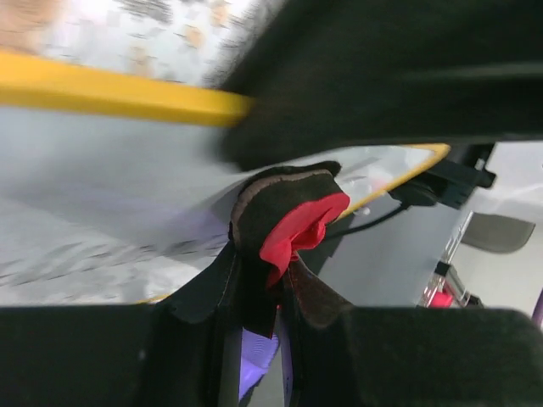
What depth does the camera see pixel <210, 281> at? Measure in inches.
about 3.7 inches
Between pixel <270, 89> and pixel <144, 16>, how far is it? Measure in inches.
about 7.8 inches
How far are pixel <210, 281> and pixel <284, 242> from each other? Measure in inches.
about 1.0 inches
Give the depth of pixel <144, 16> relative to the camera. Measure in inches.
about 8.3 inches
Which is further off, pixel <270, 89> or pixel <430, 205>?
pixel <430, 205>
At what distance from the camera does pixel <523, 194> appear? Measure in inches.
about 9.7 inches
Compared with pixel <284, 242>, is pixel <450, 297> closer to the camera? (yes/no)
no
